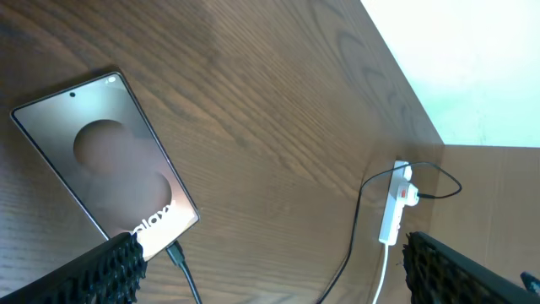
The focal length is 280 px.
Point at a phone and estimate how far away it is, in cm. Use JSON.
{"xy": [85, 126], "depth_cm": 20.9}
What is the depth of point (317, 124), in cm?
44.2
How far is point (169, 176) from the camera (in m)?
0.260
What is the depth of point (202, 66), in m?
0.287
